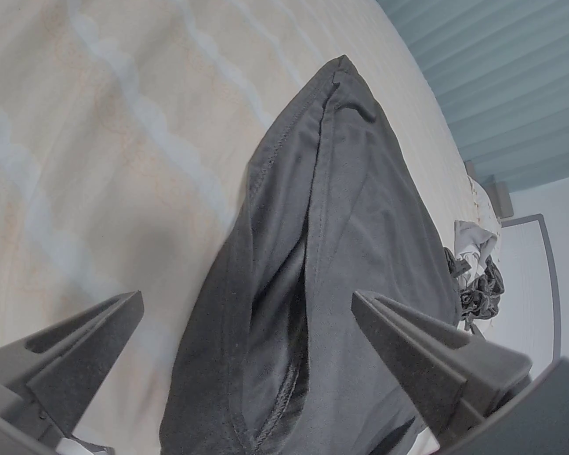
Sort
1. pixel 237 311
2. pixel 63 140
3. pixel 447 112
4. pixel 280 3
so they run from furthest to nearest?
pixel 447 112 → pixel 280 3 → pixel 237 311 → pixel 63 140

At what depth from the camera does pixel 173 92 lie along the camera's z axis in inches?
4.28

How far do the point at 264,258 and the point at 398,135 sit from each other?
35.3 centimetres

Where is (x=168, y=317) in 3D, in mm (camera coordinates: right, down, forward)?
(-55, 47, 103)

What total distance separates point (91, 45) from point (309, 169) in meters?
0.17

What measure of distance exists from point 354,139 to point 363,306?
17.9 cm

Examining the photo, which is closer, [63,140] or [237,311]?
[63,140]

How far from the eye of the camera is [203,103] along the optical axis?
0.402 feet

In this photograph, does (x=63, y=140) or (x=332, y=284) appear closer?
(x=63, y=140)

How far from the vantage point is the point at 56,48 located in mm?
58

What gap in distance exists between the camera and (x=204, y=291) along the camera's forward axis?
0.375 ft

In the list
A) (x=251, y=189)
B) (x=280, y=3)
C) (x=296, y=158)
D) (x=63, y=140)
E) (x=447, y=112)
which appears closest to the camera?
(x=63, y=140)

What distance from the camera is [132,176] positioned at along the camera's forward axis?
9.4cm

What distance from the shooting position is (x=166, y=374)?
99 mm

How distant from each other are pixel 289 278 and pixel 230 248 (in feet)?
0.15

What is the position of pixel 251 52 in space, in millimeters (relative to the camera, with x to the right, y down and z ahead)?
(-23, -145, 154)

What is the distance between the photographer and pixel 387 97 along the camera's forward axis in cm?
36.5

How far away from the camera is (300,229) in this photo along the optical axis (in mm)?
164

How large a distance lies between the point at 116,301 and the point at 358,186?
206 millimetres

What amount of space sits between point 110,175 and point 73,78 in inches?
2.31

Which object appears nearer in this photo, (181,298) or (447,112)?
(181,298)

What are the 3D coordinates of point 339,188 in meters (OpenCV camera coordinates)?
(0.048, -0.033, 0.197)

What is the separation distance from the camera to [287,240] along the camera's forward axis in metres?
0.15
